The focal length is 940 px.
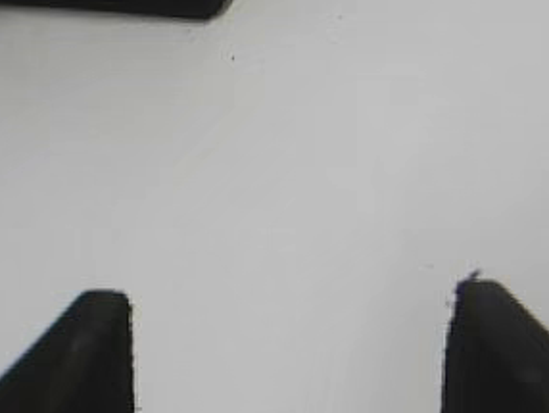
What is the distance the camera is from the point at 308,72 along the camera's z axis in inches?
17.04

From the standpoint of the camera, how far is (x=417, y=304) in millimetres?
358

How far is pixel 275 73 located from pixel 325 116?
0.036m

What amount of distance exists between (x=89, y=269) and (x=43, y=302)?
0.071 ft

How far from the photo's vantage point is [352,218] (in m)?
0.384

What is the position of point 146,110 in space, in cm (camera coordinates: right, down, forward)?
(-5.8, -4.4, 43.1)

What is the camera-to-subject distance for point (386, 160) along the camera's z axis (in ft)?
1.308

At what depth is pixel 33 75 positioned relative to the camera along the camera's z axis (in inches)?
17.75

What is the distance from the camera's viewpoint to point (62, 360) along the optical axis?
98 mm

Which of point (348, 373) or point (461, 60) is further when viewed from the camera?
point (461, 60)

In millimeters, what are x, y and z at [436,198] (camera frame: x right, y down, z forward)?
(67, -3, 384)

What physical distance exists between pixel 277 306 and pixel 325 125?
91 millimetres

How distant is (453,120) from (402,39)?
0.055 m

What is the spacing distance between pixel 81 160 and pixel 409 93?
0.489 ft

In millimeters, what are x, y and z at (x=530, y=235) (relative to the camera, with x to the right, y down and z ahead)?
(101, 11, 369)

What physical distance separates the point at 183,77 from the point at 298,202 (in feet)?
0.305

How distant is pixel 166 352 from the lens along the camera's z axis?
1.183 ft

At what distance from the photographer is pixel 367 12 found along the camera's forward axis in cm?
45.0

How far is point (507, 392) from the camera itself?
9.4 centimetres
